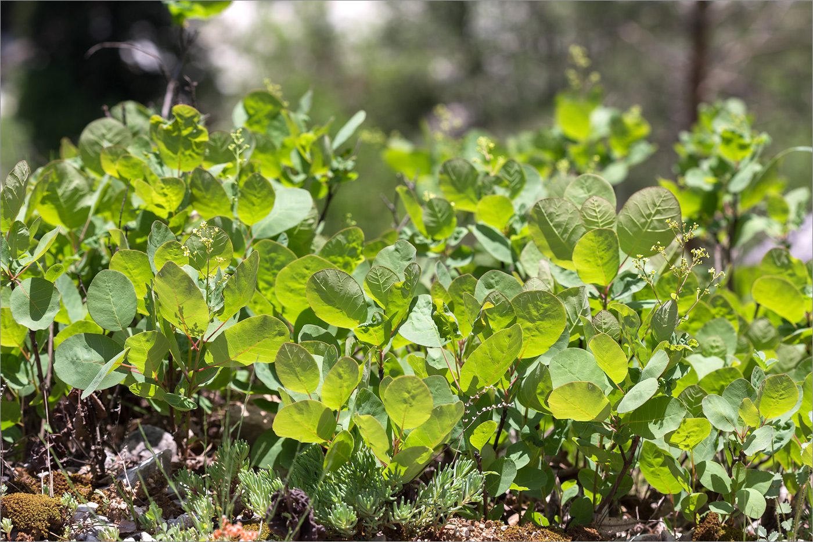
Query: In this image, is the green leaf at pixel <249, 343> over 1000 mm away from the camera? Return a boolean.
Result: false
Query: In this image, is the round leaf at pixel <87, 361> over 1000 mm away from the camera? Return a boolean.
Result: false
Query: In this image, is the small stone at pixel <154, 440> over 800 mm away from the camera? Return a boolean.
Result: false
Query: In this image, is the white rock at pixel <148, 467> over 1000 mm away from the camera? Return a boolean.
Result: false
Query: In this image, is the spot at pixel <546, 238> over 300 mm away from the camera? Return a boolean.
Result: true
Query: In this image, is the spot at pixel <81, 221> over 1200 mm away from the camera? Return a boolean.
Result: false
